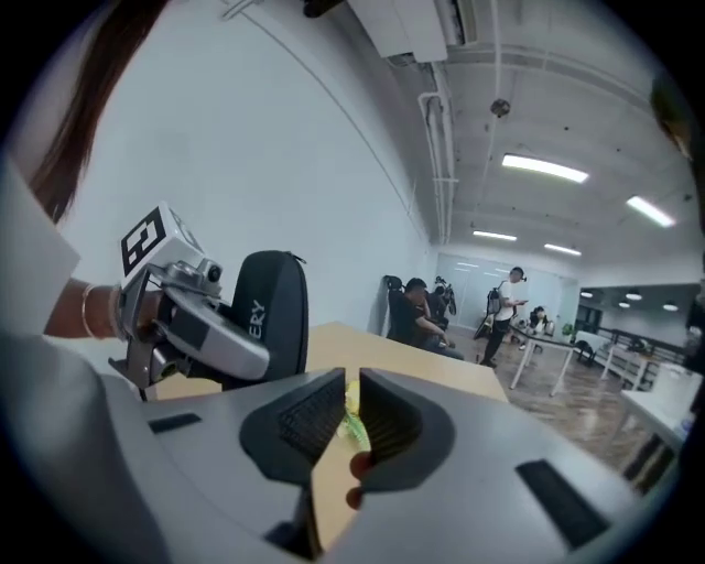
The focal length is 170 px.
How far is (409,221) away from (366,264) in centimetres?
136.5

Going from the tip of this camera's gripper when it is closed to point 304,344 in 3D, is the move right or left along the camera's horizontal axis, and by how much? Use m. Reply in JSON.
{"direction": "left", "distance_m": 0.031}

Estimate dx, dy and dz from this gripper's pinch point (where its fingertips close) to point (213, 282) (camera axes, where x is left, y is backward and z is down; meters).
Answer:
(0.142, -0.039, -0.055)

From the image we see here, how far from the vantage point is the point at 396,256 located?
2.05 m

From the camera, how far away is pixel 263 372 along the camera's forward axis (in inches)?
3.54

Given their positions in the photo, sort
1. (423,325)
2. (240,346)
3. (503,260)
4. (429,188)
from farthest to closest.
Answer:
(503,260)
(429,188)
(423,325)
(240,346)

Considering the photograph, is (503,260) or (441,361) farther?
(503,260)

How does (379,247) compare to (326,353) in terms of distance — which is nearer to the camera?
(326,353)

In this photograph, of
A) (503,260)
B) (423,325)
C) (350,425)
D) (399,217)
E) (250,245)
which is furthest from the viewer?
(503,260)

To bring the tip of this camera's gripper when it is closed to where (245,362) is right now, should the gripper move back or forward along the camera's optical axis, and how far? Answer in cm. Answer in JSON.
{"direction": "back", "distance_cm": 2.2}

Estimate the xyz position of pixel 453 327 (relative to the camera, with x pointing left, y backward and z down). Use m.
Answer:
(-2.877, -4.300, 1.240)

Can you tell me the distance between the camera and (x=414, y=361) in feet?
2.29

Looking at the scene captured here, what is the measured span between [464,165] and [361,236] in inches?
122.60

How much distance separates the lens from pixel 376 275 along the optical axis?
165.4cm

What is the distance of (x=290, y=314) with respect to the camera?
0.12 m

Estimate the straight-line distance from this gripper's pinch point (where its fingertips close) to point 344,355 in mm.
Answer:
620

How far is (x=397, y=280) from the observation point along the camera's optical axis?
5.869 feet

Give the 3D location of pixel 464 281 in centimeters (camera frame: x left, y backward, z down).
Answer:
(-322.0, -431.3, -9.8)

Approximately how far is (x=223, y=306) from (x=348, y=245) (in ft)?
3.48

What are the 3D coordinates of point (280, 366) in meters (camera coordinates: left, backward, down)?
(0.052, -0.106, 0.058)

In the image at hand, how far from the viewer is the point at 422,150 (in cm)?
215.8

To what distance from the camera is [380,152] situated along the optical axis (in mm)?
1280

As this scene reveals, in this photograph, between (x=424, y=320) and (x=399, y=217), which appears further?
(x=399, y=217)

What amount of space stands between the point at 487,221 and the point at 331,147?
5.03 metres

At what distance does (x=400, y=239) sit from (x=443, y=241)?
10.889 feet

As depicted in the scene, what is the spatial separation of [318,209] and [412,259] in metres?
2.30

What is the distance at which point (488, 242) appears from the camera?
400.1cm
